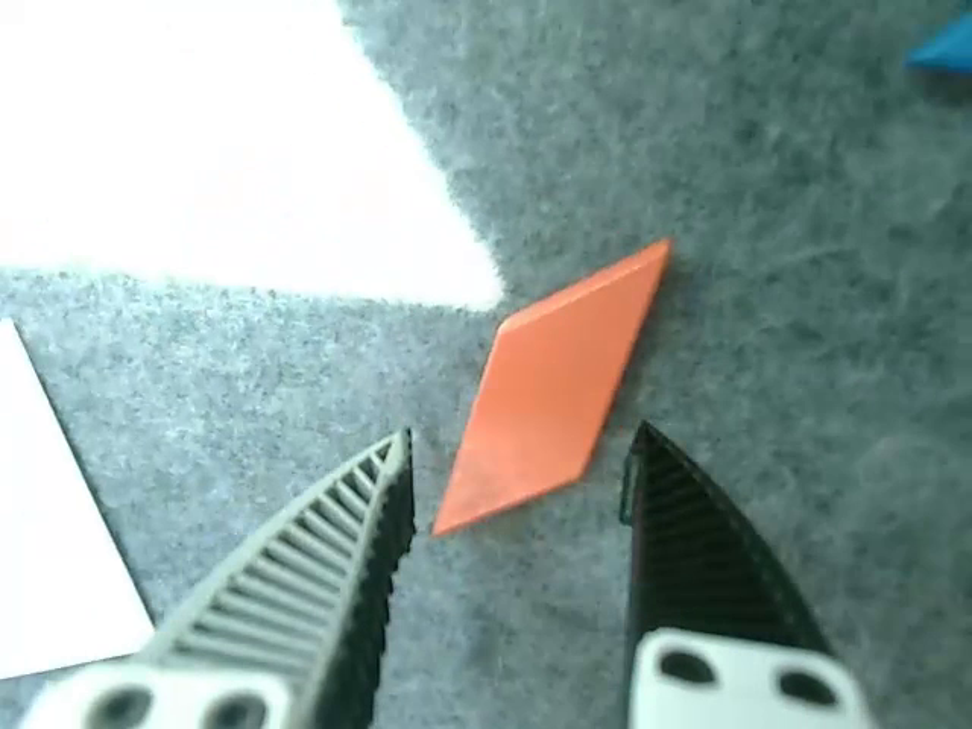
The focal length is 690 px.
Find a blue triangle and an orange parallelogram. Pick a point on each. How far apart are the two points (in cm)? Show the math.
Blue triangle: pixel (946, 52), depth ≈ 10.7 cm
Orange parallelogram: pixel (562, 350), depth ≈ 12.1 cm
Offset across the image ≈ 7.4 cm
Depth offset = 12.1 - 10.7 = 1.4 cm
Total distance = √(offset across the image² + depth offset²) = √(7.4² + 1.4²) = 7.5 cm
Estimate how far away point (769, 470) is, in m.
0.135
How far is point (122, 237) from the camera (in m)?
0.120
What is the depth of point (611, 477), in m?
0.134
